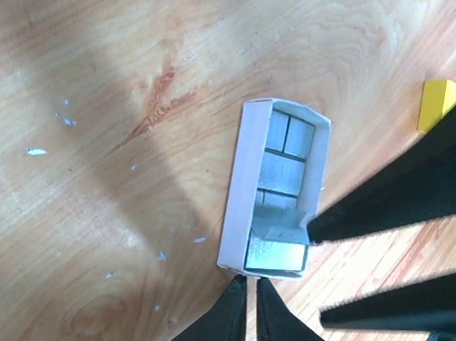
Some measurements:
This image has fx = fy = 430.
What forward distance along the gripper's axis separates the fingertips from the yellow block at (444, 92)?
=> 10.1 cm
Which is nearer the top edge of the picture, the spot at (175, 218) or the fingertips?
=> the spot at (175, 218)
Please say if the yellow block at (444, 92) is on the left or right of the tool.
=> right
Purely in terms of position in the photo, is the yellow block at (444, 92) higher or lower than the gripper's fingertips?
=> higher
